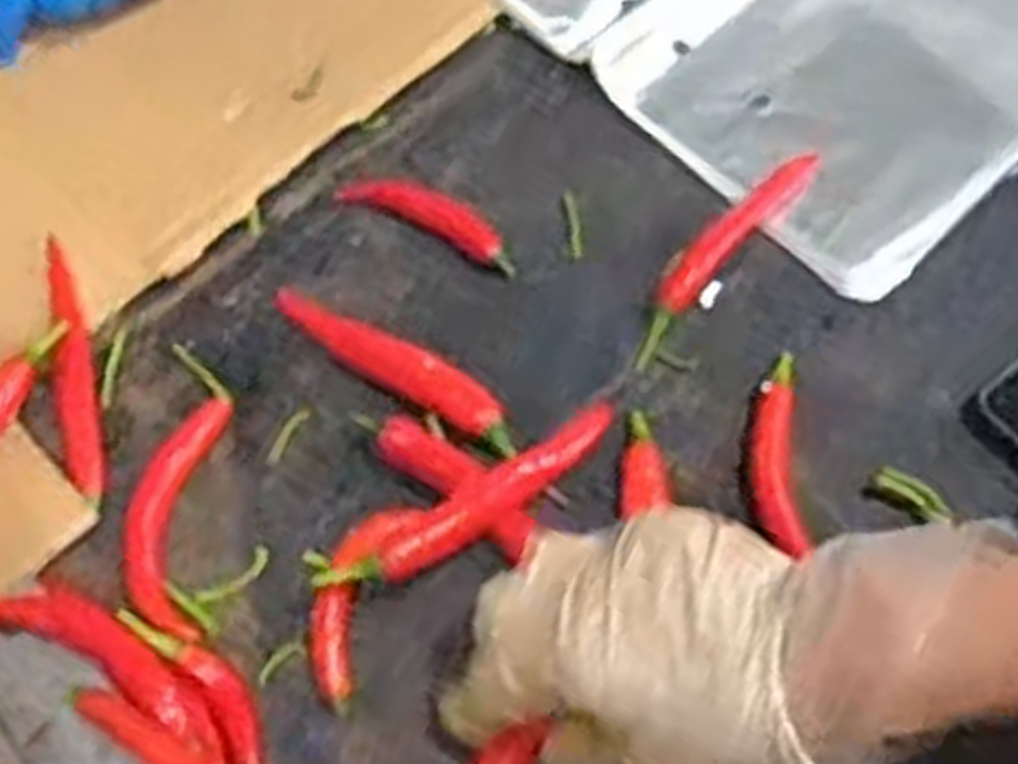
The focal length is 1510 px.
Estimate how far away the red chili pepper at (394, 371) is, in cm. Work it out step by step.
Opposite edges: (274, 297), (508, 432)
True span ≈ 11.2 cm
Span in the image = √((508 - 274)² + (432 - 297)²) = 270 px
Distance from the camera = focal length × true span / span in the image = 1510 × 11.2 / 270 = 62.6 cm
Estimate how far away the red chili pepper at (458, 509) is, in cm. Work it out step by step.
Opposite edges: (322, 585), (615, 407)
True span ≈ 13.1 cm
Span in the image = √((615 - 322)² + (585 - 407)²) = 343 px
Distance from the camera = focal length × true span / span in the image = 1510 × 13.1 / 343 = 57.7 cm
